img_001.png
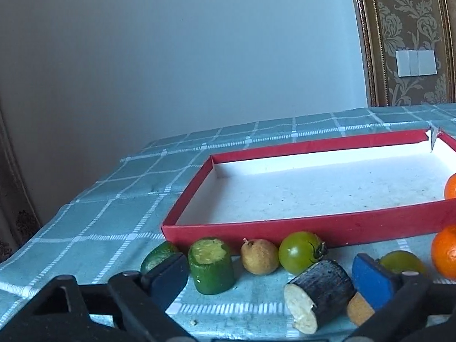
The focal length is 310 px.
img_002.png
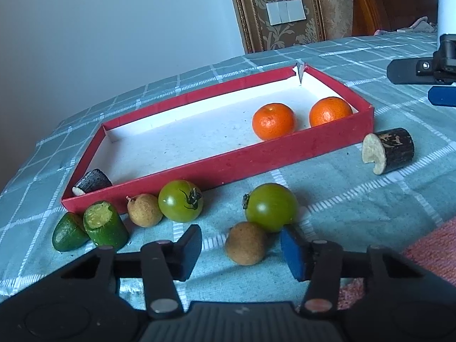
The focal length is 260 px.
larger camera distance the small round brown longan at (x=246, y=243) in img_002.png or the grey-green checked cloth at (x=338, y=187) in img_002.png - the grey-green checked cloth
